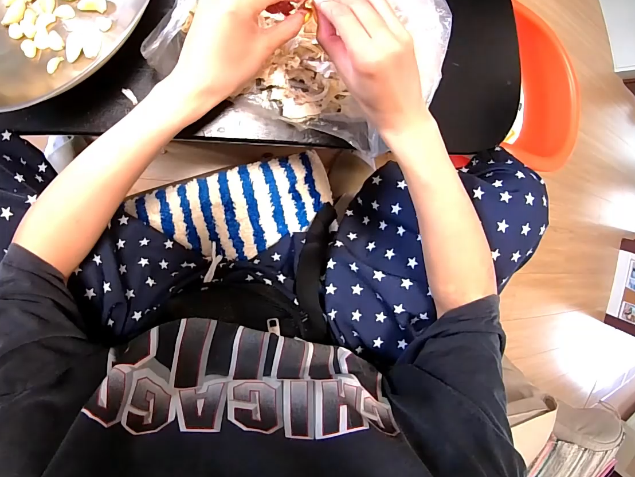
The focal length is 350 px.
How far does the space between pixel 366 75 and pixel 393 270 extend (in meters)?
0.231

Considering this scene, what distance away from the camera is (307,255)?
1.547 feet

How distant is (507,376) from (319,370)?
2.896ft

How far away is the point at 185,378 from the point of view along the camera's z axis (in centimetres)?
26.7

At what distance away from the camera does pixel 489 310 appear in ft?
1.013

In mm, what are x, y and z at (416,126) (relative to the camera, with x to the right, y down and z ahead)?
(84, -89, 271)

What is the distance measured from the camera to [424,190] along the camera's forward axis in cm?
29.3

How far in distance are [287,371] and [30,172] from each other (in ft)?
1.080

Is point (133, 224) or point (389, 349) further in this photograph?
point (389, 349)

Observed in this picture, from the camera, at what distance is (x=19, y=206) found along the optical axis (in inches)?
9.40

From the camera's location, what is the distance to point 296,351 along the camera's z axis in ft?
1.029

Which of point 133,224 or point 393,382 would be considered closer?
point 393,382

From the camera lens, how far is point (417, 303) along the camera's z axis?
0.375 m

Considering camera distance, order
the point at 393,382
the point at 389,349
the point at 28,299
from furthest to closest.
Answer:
the point at 389,349
the point at 393,382
the point at 28,299

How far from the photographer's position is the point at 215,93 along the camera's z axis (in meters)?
0.229

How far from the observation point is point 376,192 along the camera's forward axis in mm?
424

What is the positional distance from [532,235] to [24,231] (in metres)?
0.501

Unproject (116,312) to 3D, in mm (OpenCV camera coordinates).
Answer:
(-214, 83, 332)

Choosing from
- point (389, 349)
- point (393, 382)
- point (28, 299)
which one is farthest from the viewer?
point (389, 349)

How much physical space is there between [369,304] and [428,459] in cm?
21.1

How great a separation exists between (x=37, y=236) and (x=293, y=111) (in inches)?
10.24

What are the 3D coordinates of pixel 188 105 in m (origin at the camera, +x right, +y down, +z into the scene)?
(-0.087, -0.094, 0.222)
